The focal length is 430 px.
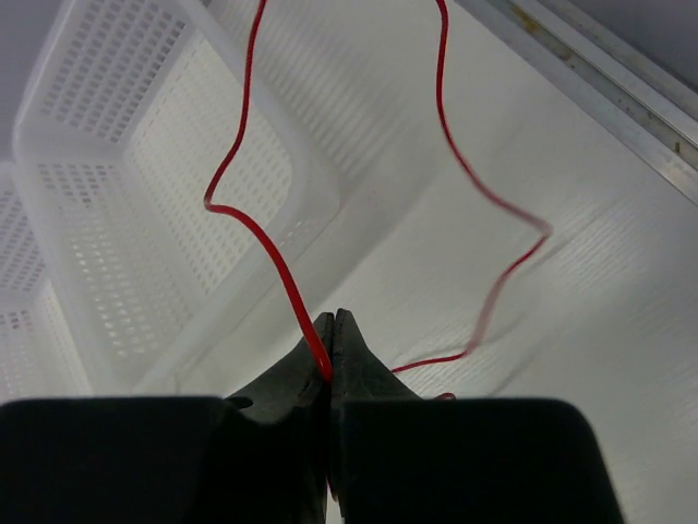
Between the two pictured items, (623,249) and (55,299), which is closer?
(623,249)

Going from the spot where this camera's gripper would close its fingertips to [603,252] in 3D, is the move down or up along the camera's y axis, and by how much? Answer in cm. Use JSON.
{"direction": "up", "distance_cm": 2.7}

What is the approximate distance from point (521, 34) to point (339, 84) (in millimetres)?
146

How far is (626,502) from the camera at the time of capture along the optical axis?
24.9 cm

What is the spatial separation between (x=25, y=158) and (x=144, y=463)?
1.783ft

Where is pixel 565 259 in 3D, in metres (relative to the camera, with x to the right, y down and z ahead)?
(0.135, -0.004, 0.269)

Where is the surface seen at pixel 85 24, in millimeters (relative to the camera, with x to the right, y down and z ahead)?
(-254, -230, 407)

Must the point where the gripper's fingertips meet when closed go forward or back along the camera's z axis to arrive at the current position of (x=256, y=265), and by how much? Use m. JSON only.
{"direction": "forward", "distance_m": 0.122}

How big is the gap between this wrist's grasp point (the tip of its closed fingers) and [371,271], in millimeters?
195

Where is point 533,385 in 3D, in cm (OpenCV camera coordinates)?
(11.8, 7.8, 27.7)

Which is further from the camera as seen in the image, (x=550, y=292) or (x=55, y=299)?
(x=55, y=299)

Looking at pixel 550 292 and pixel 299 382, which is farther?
pixel 550 292

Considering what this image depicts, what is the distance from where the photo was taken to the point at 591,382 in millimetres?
260

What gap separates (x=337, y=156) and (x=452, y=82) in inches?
4.21

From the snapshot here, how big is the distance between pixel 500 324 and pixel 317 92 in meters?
0.25

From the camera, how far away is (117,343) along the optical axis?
36.6 centimetres

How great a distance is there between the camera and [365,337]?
0.34 metres

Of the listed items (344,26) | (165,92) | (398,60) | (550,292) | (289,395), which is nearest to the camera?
(289,395)

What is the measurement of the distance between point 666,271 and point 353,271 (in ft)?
0.68

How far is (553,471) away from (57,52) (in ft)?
1.76

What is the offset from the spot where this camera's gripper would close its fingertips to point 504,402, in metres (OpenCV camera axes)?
(0.017, -0.008, -0.115)

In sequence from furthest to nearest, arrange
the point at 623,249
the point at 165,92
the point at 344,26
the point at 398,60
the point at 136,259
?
the point at 165,92 → the point at 136,259 → the point at 344,26 → the point at 398,60 → the point at 623,249

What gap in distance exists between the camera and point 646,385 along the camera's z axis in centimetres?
24.5

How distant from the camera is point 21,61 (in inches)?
16.33

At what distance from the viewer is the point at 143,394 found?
33.0 cm

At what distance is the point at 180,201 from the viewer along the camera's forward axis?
1.508ft

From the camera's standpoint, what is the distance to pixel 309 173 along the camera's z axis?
249 mm
